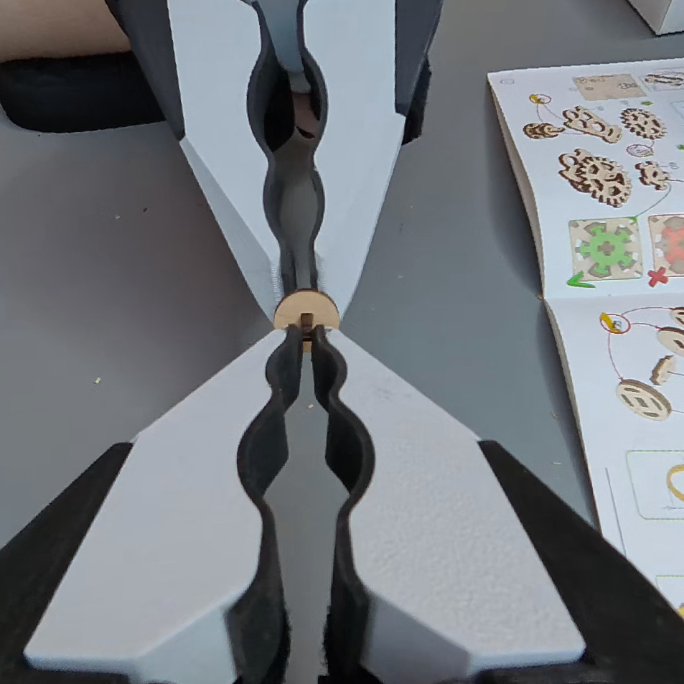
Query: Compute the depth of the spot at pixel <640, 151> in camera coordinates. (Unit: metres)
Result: 0.253m
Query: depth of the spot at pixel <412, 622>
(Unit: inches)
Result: 2.6in
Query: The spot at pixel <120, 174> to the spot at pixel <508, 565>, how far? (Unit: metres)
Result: 0.273m
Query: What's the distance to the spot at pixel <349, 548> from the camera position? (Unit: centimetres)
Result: 7.5cm
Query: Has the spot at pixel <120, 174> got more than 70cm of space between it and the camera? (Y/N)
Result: N
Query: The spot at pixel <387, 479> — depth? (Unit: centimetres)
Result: 8.7cm
